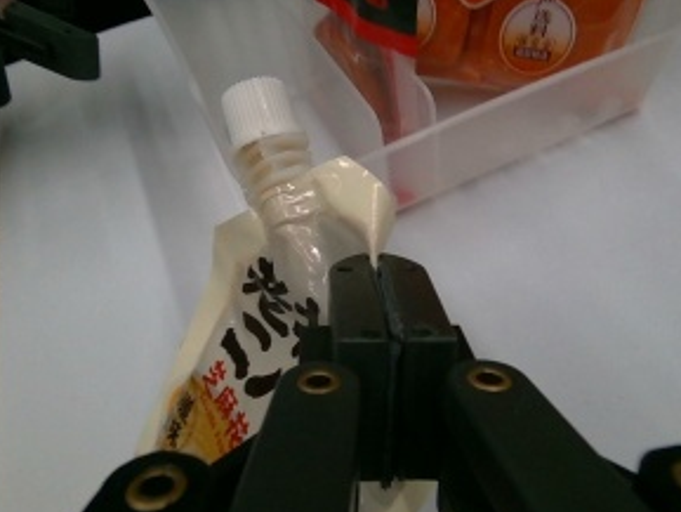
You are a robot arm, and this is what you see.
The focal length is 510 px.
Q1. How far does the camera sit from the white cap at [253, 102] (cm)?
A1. It's roughly 15.3 centimetres from the lens.

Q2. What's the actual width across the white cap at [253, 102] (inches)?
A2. Something like 0.8 inches.

